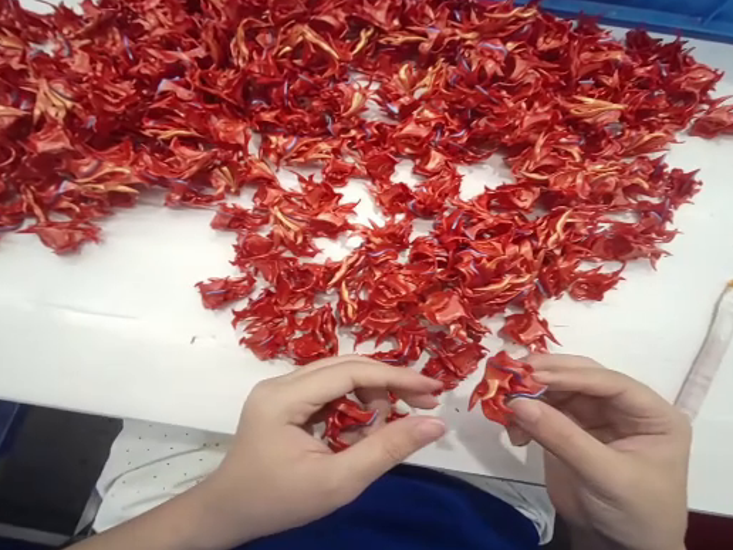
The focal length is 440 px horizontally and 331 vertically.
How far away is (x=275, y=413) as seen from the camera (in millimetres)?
182

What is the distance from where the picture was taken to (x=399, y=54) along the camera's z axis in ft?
1.050

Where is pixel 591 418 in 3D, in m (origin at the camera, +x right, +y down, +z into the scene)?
(0.111, 0.094, 0.221)

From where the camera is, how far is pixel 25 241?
0.925 feet

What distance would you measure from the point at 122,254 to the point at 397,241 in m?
0.178

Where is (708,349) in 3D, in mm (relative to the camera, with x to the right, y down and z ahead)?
(213, 62, 283)

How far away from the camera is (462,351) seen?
10.27 inches

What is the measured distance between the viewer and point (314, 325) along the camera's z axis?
267mm

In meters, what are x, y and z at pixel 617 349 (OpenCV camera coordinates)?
(0.158, 0.063, 0.285)

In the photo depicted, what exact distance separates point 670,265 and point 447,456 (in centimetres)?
22.2

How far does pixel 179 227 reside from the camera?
0.291 metres

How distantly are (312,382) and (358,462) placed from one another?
0.045 meters

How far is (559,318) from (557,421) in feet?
0.392

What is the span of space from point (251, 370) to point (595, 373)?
0.610 ft

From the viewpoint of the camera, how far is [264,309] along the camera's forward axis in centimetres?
26.5

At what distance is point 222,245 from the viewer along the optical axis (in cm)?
28.9

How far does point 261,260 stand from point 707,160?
334 mm

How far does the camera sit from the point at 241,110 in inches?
11.80
